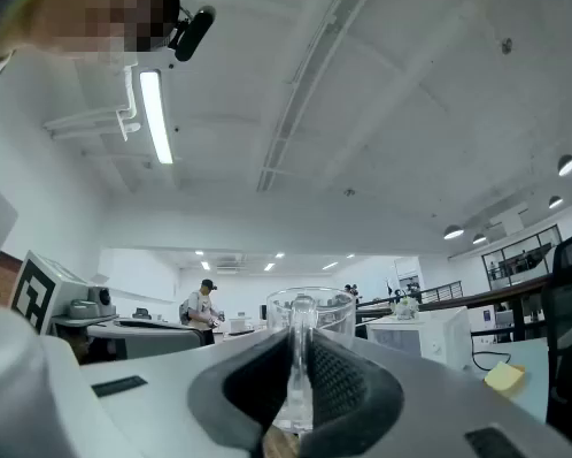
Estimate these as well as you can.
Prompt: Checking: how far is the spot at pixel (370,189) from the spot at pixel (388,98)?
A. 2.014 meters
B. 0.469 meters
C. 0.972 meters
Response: A.

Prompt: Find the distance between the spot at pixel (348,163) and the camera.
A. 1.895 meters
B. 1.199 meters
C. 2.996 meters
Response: C.

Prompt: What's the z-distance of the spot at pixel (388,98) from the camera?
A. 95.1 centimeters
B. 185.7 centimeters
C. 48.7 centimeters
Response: B.

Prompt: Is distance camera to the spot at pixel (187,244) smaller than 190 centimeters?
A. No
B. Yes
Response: A.

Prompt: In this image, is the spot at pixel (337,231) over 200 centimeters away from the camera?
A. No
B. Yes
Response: B.

